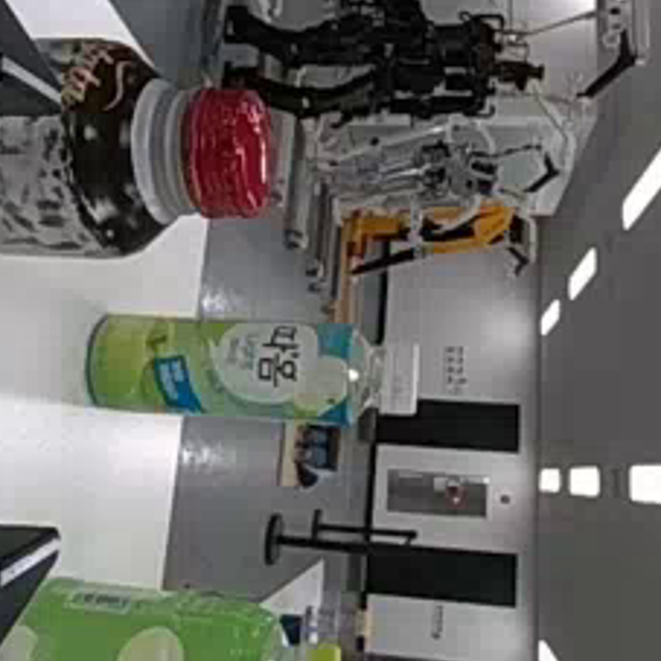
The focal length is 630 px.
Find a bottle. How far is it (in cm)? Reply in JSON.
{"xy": [278, 371], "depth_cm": 32.8}
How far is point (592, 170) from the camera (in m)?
7.258
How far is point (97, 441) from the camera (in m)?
0.357
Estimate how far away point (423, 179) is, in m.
3.817
